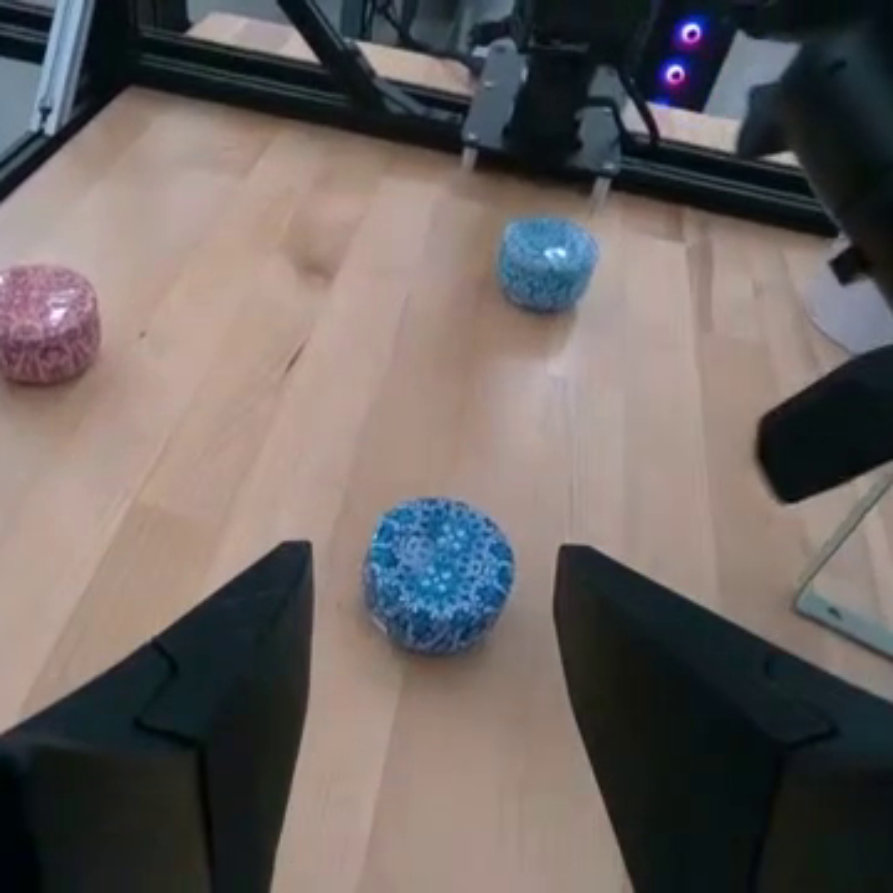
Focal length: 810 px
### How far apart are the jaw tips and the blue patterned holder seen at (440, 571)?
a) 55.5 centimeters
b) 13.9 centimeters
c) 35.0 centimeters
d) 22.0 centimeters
d

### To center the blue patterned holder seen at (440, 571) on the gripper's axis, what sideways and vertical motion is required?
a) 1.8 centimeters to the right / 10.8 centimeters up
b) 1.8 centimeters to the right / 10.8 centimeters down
b

